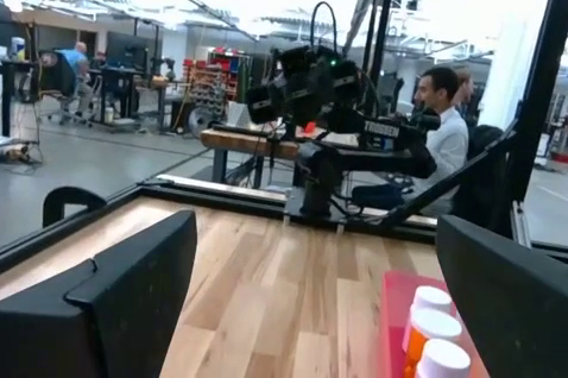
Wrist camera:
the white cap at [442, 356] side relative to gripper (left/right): Right
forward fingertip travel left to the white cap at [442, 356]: 14.5cm
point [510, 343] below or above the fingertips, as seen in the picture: Below
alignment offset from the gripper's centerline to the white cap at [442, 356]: 11.6cm right, 19.6cm down
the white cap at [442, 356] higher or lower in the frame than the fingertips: Lower
